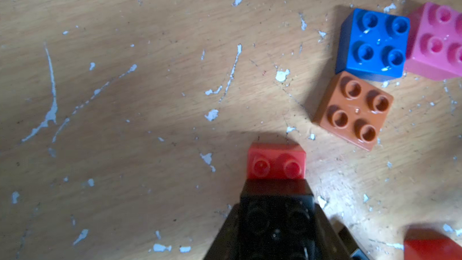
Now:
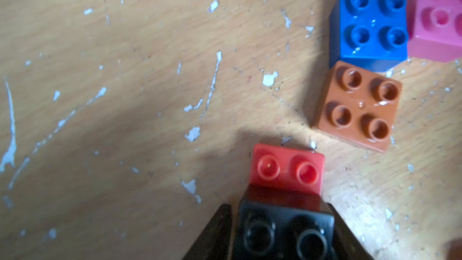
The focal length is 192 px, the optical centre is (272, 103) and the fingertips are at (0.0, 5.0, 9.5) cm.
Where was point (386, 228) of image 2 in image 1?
[361, 208]
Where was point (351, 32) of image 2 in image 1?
[358, 48]
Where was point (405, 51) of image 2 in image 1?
[401, 70]
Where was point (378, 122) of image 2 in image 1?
[368, 127]
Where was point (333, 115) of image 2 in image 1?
[333, 117]
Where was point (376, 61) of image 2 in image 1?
[375, 74]
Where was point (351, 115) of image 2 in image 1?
[348, 119]
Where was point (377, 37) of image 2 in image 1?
[379, 54]
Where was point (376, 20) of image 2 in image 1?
[381, 39]
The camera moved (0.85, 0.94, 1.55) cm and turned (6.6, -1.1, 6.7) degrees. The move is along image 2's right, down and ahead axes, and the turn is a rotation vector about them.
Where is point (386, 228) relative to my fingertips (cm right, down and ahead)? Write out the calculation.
Match in image 1: (361, 208)
Lens distortion: small
With the camera's turn undone = (361, 208) rotated by (-6.6, 1.1, -6.7) degrees = (386, 227)
Shift in y = 227 − 228 = -1 px, too small to triangulate
Depth by eye ≈ 9.7 cm
Right of the camera ≈ 5.7 cm
Down from the camera ≈ 5.9 cm
From the fingertips = (right, down, depth) − fingertips = (5.7, 5.9, 9.7) − (0.0, 5.0, 9.5) = (5.7, 0.9, 0.2) cm
Would the fingertips close on that exact spot? no
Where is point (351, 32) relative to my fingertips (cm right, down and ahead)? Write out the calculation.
Match in image 1: (358, 48)
Lens distortion: small
With the camera's turn undone = (358, 48) rotated by (-6.6, 1.1, -6.7) degrees = (354, 61)
Shift in y = 61 − 32 = 29 px
Pixels from centre = 61 − 103 = -42 px
Depth = (focal length × move down − pixels from centre × move ahead) ÷ shift = (192 × 0.94 − (-42) × 1.55) ÷ 29 = (180.48 − (-65.1)) ÷ 29 = 245.58 ÷ 29 = 8.5 cm
Right of the camera ≈ 3.5 cm
Down from the camera ≈ -2.9 cm
From the fingertips = (right, down, depth) − fingertips = (3.5, -2.9, 8.5) − (0.0, 5.0, 9.5) = (3.5, -7.9, -1.0) cm
Would the fingertips close on that exact spot? no
